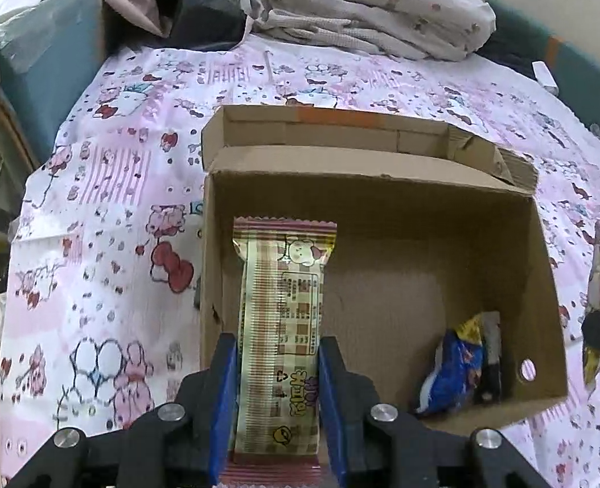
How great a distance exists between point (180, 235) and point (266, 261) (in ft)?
0.876

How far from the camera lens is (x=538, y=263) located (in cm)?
25.9

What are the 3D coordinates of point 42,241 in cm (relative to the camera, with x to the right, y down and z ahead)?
(-30.5, -0.6, 33.6)

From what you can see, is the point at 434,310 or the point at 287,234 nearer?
the point at 287,234

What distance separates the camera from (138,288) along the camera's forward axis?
1.039 feet

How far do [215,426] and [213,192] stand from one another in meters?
0.181

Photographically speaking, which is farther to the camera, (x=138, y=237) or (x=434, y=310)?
(x=138, y=237)

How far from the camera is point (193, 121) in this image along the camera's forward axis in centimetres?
48.9

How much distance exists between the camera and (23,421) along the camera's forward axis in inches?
8.59

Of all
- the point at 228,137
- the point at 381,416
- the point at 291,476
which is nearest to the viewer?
the point at 381,416

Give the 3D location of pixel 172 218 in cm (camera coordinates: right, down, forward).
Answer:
(-14.3, -2.9, 37.7)

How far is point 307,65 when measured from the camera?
2.381 ft

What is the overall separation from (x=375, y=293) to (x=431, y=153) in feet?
0.718

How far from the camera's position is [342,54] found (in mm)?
778

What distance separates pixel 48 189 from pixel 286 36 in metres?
0.723

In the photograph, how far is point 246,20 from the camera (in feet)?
2.722

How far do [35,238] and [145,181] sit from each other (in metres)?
0.162

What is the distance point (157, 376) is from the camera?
0.888ft

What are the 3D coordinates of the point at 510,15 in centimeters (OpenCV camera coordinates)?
(85.9, -91.3, 98.9)

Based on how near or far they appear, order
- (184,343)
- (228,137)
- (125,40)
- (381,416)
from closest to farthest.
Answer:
(381,416), (184,343), (228,137), (125,40)

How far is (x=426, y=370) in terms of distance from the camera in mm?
293

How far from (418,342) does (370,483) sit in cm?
26.1
